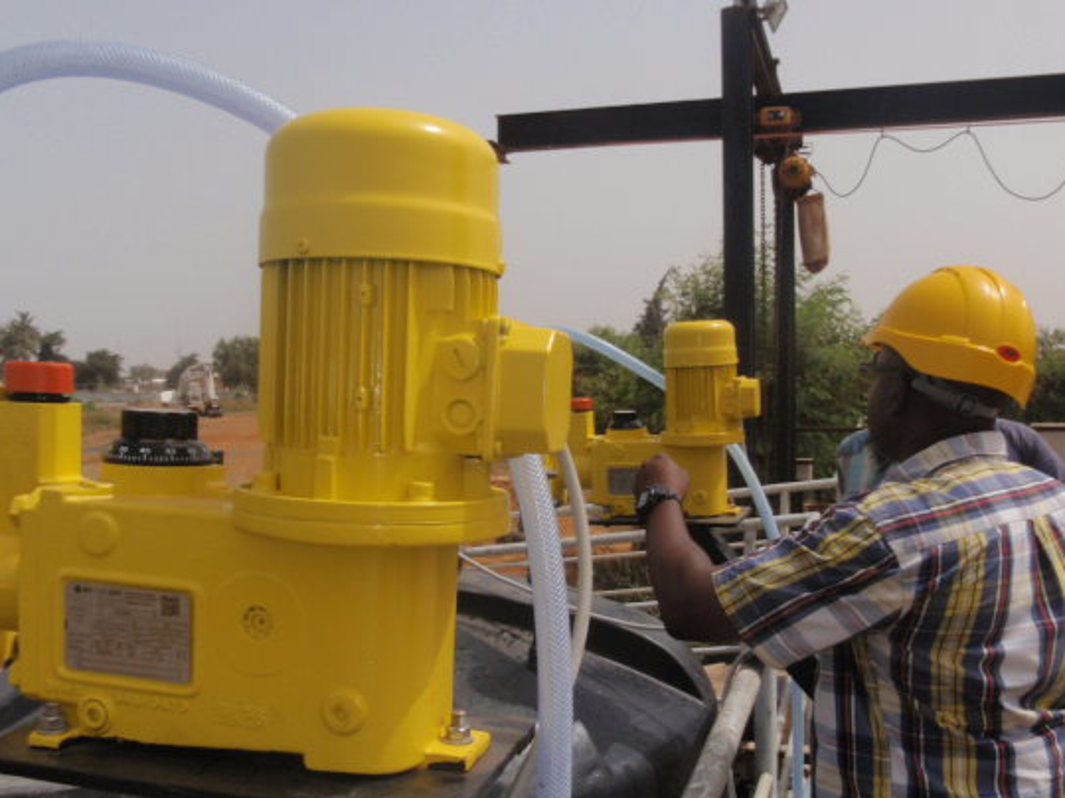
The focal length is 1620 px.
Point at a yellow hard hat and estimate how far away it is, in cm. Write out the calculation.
Location: (963, 330)
Endpoints: (888, 309), (1034, 352)
Span in the image = sqrt((1034 - 888)^2 + (352 - 309)^2) = 152 px
True span ≈ 28.2 cm
Distance = focal length * true span / span in the image = 1620 * 28.2 / 152 = 300.6 cm
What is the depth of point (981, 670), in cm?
281.2
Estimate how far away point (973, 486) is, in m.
2.850
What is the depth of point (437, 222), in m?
2.486
